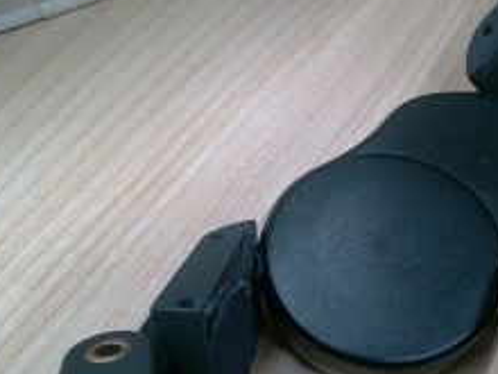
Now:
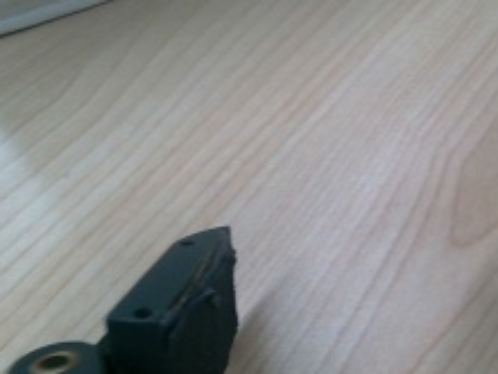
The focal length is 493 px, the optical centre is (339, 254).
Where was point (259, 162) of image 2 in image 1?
[97, 255]
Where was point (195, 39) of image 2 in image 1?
[38, 102]
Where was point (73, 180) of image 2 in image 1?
out of view
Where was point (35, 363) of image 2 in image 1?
on the gripper
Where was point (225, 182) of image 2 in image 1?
[56, 282]
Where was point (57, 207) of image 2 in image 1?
out of view
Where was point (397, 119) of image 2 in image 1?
[257, 199]
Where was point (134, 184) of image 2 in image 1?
out of view
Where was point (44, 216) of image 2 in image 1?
out of view
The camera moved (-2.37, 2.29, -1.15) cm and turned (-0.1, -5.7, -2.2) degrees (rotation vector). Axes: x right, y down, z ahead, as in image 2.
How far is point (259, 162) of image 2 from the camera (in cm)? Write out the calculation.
Match in image 1: (97, 255)
Lens distortion: small
Without the rotation = (97, 255) rotated by (0.1, 5.7, 2.2) degrees = (155, 246)
Shift in x = 155 - 259 = -104 px
Pixels from centre = 155 - 339 = -184 px
Depth = (focal length · move right - pixels from centre · move ahead) / shift = (493 · (-2.37) - (-184) · (-1.15)) / (-104) = (-1168.41 - 211.6) / (-104) = -1380.01 / (-104) = 13.3 cm
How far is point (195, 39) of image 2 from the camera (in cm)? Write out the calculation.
Match in image 1: (38, 102)
Lens distortion: small
Without the rotation = (38, 102) rotated by (0.1, 5.7, 2.2) degrees = (107, 99)
Shift in x = 107 - 195 = -88 px
Pixels from centre = 107 - 339 = -232 px
Depth = (focal length · move right - pixels from centre · move ahead) / shift = (493 · (-2.37) - (-232) · (-1.15)) / (-88) = (-1168.41 - 266.8) / (-88) = -1435.21 / (-88) = 16.3 cm
